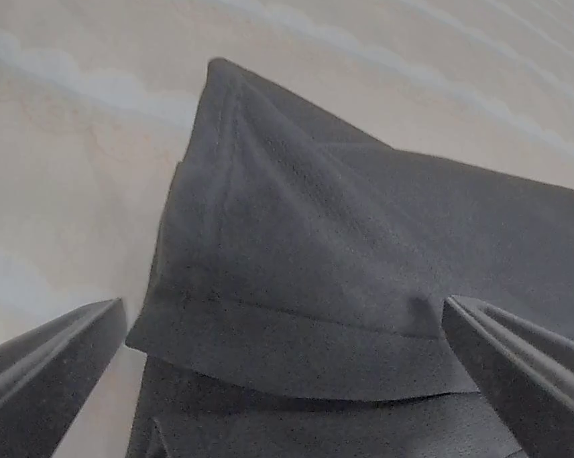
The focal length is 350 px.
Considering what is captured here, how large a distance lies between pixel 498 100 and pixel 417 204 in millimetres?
127

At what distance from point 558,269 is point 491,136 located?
8.1 cm

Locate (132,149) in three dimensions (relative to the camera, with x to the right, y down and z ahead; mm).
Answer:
(-53, -25, 110)

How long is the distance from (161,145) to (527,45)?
31.3 cm

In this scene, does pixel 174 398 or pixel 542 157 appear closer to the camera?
pixel 174 398

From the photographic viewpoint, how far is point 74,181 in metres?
0.10

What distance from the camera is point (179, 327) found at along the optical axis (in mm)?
94

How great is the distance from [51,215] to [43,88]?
0.165ft

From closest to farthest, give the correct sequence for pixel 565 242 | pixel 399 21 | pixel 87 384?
1. pixel 87 384
2. pixel 565 242
3. pixel 399 21

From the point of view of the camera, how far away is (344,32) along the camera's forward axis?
164 millimetres

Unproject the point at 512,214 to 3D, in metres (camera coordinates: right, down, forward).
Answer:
(0.103, -0.002, 0.145)

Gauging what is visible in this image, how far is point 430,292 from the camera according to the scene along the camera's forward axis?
11.7 centimetres

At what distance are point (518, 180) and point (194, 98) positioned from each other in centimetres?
16.1

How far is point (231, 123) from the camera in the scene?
118 mm

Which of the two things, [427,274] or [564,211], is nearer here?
[427,274]

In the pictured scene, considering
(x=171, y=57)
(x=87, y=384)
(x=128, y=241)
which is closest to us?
(x=87, y=384)

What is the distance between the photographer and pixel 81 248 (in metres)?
0.10

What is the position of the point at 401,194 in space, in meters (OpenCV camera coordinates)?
(0.043, -0.012, 0.128)

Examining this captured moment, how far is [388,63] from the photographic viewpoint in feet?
0.55

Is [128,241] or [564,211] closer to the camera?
[128,241]

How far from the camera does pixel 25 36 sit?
0.346 feet

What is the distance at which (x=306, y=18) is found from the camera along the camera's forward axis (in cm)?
15.8

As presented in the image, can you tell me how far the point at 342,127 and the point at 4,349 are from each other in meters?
0.13
